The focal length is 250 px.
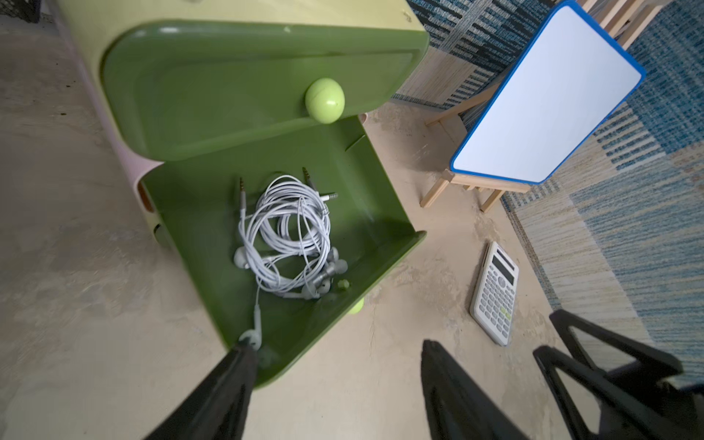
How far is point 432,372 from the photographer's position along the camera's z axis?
0.086m

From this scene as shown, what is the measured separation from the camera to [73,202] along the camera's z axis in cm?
22.5

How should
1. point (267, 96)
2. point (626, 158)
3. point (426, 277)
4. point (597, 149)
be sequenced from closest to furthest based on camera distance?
point (267, 96) < point (426, 277) < point (626, 158) < point (597, 149)

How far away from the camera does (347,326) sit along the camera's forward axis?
0.980 ft

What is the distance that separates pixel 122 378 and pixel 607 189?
0.781 metres

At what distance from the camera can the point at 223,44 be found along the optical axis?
0.284 ft

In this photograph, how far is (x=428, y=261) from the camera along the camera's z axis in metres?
0.401

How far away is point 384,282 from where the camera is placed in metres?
0.347

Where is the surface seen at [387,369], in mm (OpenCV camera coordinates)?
(57, 178, 301)

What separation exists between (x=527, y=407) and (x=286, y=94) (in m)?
0.530

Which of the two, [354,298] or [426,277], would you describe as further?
[426,277]

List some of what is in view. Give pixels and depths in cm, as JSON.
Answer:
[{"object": "white calculator", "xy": [495, 293], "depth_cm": 42.6}, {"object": "white earphones", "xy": [286, 228], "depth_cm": 21.9}]

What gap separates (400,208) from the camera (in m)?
0.262

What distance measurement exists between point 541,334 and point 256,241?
1.818 feet

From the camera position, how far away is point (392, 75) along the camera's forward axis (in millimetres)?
177

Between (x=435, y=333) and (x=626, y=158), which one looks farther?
(x=626, y=158)

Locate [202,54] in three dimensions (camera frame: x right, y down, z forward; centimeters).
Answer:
(-4.8, -5.2, 8.6)

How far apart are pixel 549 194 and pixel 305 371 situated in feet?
2.076
